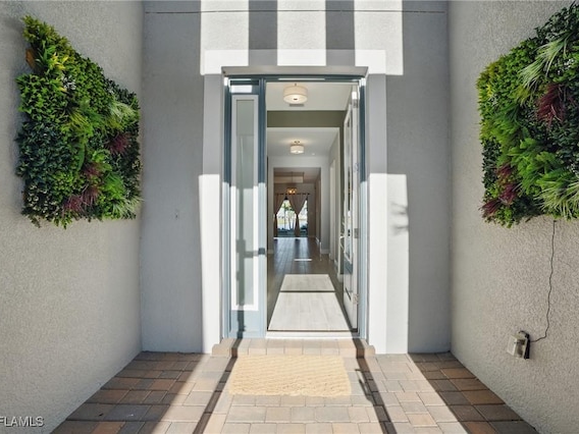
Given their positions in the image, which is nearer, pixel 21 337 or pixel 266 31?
pixel 21 337

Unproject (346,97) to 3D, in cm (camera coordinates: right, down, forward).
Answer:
(83, -175, 527)

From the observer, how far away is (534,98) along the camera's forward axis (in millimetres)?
1713

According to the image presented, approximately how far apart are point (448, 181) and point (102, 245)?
2.64 m

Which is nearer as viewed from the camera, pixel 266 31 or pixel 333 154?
pixel 266 31

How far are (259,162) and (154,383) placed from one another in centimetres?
187

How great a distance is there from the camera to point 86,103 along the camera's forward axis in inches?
80.0

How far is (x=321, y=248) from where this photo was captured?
10.1 meters

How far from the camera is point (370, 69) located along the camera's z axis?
2.97 metres

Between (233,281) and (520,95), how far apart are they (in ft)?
8.12

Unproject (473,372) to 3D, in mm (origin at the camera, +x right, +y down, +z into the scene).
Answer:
(1313, 1108, 2547)

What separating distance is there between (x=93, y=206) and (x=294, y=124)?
4.66m

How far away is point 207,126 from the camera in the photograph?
9.89ft

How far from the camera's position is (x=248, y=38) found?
9.90 feet

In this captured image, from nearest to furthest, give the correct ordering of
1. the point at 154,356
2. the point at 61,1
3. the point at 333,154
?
the point at 61,1, the point at 154,356, the point at 333,154

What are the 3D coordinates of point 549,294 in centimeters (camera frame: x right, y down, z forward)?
(132, 40, 180)

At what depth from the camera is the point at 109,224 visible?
2541 millimetres

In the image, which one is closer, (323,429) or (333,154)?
(323,429)

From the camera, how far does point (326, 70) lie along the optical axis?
307 centimetres

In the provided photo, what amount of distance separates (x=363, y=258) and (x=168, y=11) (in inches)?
104

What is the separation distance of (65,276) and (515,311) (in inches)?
102

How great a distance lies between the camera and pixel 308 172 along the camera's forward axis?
12.9 meters

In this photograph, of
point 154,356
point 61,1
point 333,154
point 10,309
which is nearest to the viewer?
point 10,309
